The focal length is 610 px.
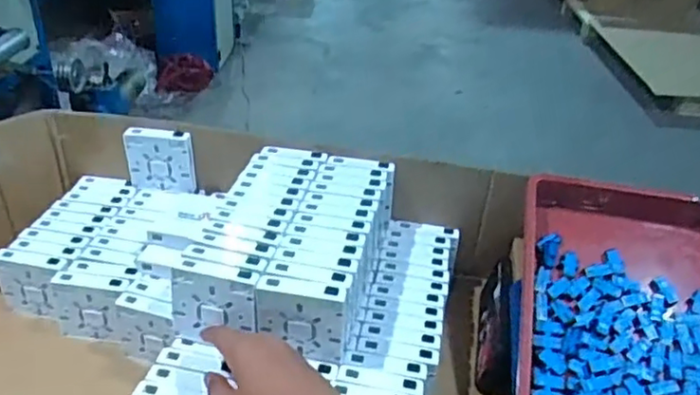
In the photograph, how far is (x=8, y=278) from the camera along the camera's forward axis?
0.728 metres

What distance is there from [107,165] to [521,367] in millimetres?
621

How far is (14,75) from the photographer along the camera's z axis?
198.4cm

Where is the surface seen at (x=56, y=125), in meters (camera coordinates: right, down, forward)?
(-0.402, -0.098, 0.839)

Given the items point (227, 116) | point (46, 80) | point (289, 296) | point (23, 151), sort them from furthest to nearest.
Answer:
1. point (227, 116)
2. point (46, 80)
3. point (23, 151)
4. point (289, 296)

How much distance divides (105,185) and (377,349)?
0.462 metres

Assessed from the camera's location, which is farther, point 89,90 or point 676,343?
point 89,90

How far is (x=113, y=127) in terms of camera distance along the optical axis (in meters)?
0.864

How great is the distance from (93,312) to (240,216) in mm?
211

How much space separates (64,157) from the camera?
2.812ft

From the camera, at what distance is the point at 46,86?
2.108 meters

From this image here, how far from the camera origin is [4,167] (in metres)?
0.820

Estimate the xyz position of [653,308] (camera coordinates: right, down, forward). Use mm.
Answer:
(332, 121, 669)

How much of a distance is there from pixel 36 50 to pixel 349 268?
74.35 inches

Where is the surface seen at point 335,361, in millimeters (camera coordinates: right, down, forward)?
(-15, 164, 614)

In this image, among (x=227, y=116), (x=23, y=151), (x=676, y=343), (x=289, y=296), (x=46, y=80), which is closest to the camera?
(x=289, y=296)

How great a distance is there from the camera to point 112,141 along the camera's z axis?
87.0 cm

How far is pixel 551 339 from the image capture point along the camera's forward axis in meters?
0.656

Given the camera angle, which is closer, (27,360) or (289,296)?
(289,296)

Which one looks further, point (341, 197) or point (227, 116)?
point (227, 116)

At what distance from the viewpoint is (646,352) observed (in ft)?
2.123

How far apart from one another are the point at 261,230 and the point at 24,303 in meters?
0.332

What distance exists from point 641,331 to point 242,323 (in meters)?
0.424
